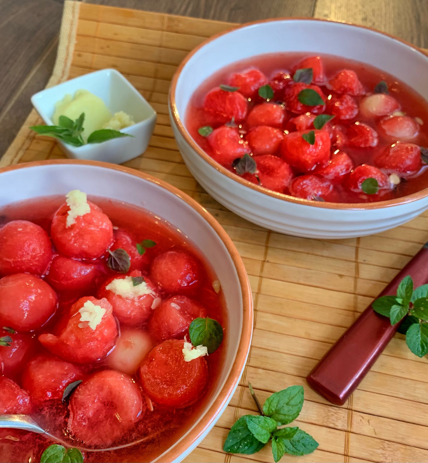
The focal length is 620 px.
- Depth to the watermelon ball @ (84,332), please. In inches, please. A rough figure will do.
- 11 inches
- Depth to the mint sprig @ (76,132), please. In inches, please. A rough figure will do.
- 15 inches
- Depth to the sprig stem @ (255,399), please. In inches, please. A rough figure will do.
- 12 inches
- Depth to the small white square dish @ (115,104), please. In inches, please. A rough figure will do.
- 17 inches
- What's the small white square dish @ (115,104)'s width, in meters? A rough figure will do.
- 0.06 meters
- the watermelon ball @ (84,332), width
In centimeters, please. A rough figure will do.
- 3 centimeters
